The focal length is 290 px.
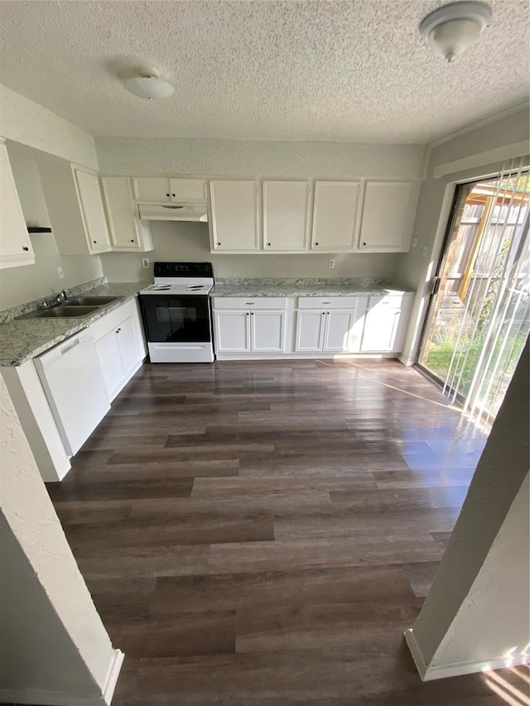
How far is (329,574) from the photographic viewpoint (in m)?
1.39

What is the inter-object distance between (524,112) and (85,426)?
3.94 meters

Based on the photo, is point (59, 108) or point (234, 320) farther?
point (234, 320)

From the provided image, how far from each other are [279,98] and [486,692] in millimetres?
3314

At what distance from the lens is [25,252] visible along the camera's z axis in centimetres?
211

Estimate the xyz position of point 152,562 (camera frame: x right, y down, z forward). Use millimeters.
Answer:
(-564, 1053, 1442)

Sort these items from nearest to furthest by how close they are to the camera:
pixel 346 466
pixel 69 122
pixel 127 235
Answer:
pixel 346 466 < pixel 69 122 < pixel 127 235

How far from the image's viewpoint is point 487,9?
121 cm

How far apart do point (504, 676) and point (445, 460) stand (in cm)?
118

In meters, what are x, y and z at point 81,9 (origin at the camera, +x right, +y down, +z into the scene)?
(-0.79, -1.48, 1.24)

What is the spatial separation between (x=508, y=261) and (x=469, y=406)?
1.26 metres

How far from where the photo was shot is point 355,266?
3.80m

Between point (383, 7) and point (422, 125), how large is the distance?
5.60ft

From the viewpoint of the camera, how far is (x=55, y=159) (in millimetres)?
2523

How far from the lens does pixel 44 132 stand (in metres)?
2.28

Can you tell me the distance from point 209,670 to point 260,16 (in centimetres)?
270

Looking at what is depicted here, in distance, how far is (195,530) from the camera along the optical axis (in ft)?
5.23

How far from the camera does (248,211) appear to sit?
324 centimetres

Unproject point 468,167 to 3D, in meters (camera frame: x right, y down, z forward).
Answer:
(1.76, -1.61, 2.48)

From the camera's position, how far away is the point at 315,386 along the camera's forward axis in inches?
121

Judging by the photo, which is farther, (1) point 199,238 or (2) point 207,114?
(1) point 199,238

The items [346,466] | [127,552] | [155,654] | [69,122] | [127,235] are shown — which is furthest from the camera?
[127,235]

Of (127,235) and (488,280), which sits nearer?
(488,280)
